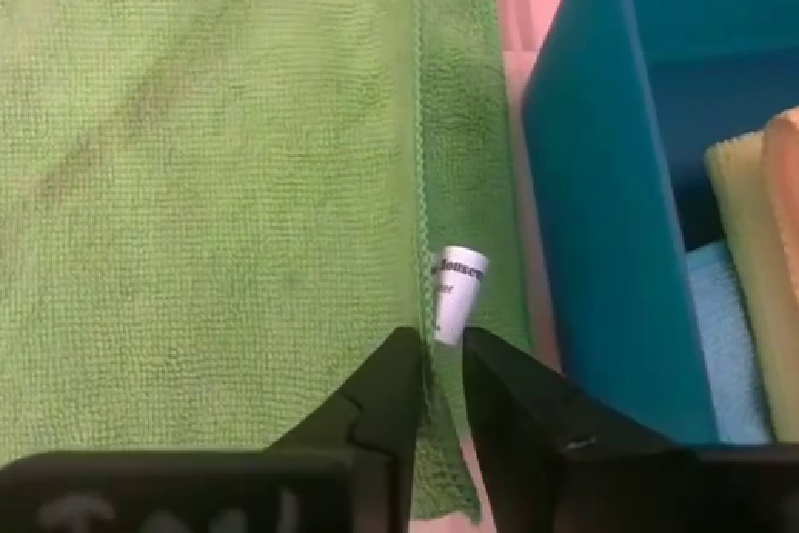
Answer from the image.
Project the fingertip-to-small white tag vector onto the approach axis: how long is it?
~19 mm
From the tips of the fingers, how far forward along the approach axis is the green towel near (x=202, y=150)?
~42 mm
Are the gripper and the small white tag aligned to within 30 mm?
yes
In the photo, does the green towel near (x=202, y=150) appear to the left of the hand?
yes
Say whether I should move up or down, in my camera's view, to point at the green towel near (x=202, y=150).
up
